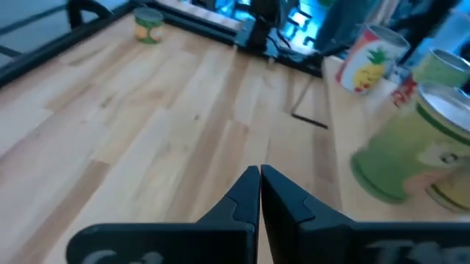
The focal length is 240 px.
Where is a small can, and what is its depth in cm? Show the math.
Position in the image: (149, 17)
Endpoints: (135, 25), (161, 25)
Span in the image = 161 - 135 = 26 px
True span ≈ 6.0 cm
Depth = focal length · true span / span in the image = 240 · 6.0 / 26 = 55.4 cm
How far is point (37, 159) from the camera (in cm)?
32.0
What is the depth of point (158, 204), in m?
0.32
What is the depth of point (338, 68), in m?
0.42
